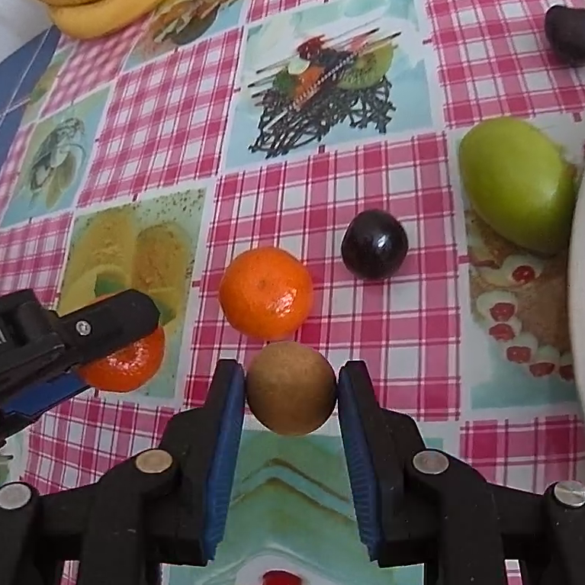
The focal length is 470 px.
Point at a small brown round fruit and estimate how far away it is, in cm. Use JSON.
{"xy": [291, 380], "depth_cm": 11.5}
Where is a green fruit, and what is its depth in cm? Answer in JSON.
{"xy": [520, 184], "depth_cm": 14.1}
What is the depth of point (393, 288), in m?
0.18
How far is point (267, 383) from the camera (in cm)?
11.6
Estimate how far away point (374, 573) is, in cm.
13.7
